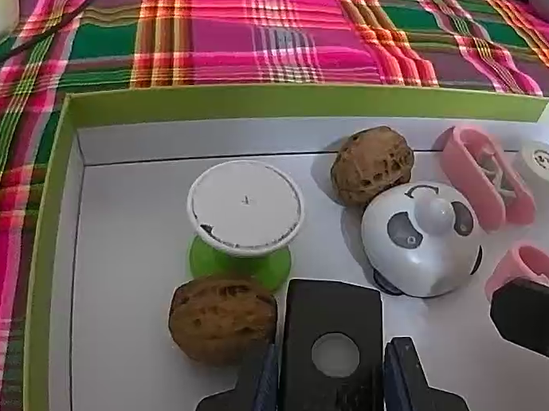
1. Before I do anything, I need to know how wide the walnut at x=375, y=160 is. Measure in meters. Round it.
About 0.03 meters, judging by the image.
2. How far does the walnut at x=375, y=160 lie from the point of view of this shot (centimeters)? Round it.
Depth: 17 centimeters.
